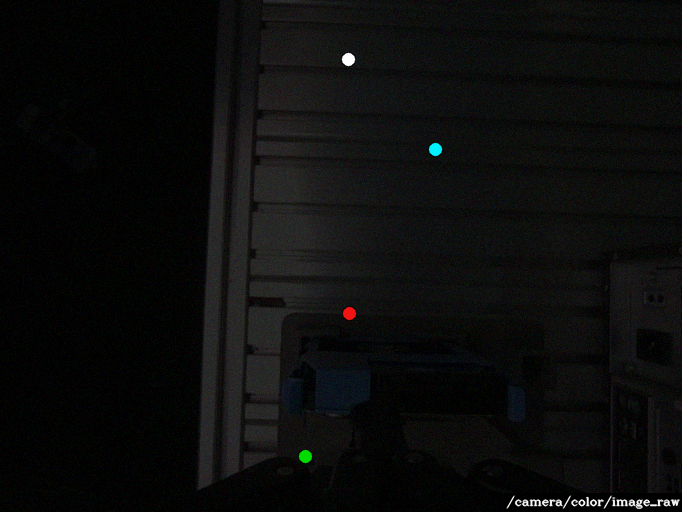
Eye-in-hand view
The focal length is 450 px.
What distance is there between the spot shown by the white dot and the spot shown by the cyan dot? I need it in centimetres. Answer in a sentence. The straight-line distance between the spot shown by the white dot and the spot shown by the cyan dot is 10.9 cm.
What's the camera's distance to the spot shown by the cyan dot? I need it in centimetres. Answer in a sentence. In camera coordinates, the spot shown by the cyan dot has a depth of 38.2 cm.
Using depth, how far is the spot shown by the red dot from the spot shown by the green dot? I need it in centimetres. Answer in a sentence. A string stretched from the spot shown by the red dot to the spot shown by the green dot would measure 11.9 cm.
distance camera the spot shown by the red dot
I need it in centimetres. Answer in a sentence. From the lens, the spot shown by the red dot is about 37.3 cm away.
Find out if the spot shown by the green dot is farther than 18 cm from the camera Yes.
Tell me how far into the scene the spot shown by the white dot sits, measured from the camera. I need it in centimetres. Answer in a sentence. The range from the camera to the spot shown by the white dot is 38.6 cm.
